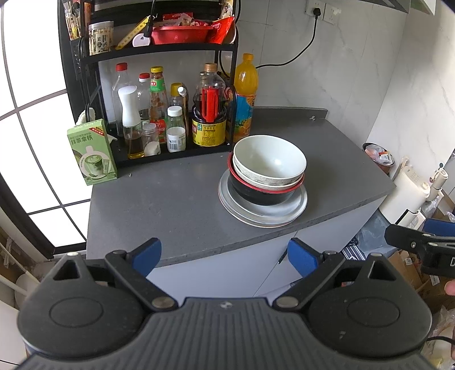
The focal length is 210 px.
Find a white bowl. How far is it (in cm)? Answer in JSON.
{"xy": [267, 159], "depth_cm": 50.8}
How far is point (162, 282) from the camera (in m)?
0.491
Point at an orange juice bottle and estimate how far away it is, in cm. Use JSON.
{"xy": [245, 78], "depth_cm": 54.7}
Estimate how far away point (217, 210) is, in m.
0.493
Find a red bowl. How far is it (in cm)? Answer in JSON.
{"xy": [166, 34], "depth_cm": 40.1}
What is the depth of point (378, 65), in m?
0.814
